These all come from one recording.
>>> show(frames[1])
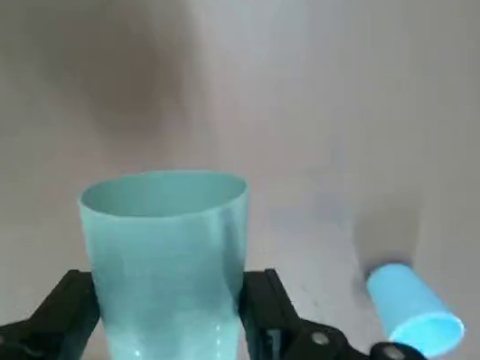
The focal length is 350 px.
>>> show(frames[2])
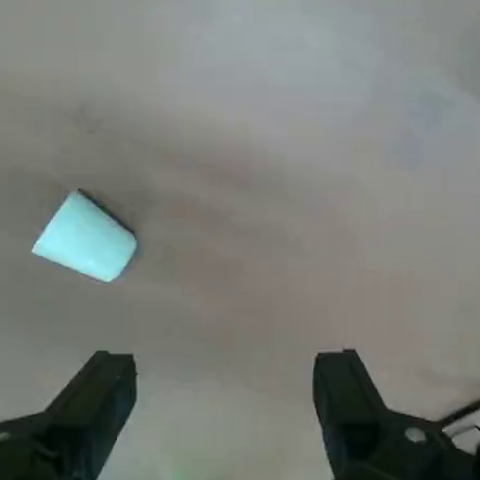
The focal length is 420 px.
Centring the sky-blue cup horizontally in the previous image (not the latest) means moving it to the left.
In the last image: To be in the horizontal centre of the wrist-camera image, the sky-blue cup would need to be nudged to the right.
